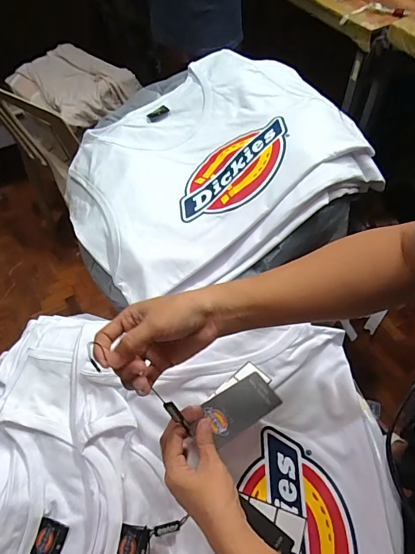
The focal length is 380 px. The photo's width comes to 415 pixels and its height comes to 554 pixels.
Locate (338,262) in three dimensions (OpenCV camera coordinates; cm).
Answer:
(12.3, -1.4, 35.3)

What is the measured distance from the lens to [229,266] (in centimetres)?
56.0

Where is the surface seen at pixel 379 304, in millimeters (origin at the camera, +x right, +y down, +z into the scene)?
(159, 25, 349)

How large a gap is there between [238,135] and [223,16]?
569 mm

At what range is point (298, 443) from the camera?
17.74 inches

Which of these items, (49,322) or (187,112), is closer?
(49,322)

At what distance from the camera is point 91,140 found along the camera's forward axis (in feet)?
2.336

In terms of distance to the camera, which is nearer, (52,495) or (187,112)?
(52,495)

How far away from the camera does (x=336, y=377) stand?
48.8cm

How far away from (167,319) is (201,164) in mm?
405

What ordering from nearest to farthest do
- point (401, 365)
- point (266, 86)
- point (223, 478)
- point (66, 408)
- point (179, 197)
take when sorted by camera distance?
point (223, 478)
point (66, 408)
point (179, 197)
point (266, 86)
point (401, 365)

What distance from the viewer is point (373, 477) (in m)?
0.417

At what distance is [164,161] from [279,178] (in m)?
0.214

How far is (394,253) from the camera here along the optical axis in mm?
342

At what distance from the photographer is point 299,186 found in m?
0.554

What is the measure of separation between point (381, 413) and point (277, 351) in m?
0.881

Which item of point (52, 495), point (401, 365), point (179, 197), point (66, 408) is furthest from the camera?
point (401, 365)

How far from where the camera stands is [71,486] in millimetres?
424

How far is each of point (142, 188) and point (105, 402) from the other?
347mm

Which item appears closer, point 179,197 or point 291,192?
point 291,192

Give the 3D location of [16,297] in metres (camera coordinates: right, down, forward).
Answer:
(-0.721, 0.079, 1.426)

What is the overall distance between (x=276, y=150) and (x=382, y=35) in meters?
0.421

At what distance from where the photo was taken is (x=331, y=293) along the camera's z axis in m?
0.351
